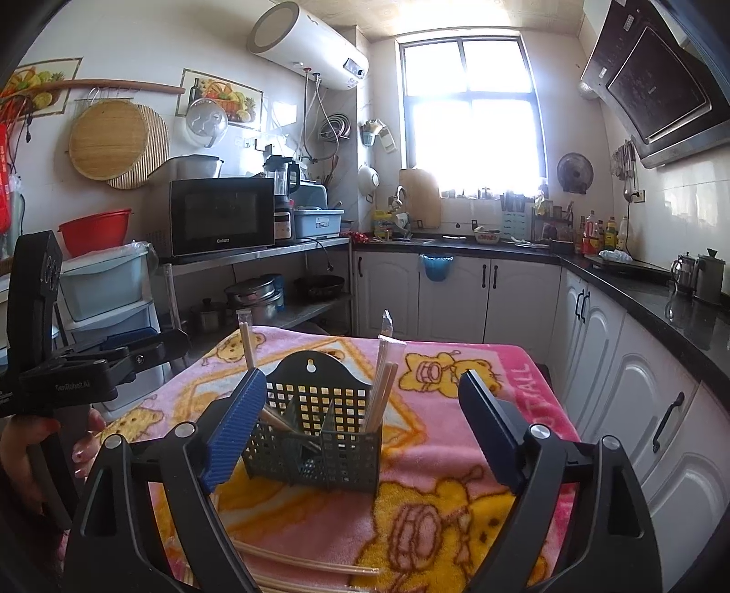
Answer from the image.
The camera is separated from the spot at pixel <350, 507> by 0.26 metres.
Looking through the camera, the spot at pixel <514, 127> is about 1.61 metres away.
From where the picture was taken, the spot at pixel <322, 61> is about 1.26 metres away.
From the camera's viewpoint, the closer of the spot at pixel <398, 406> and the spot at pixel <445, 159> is the spot at pixel <398, 406>.
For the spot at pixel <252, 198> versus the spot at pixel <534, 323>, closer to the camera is the spot at pixel <252, 198>.
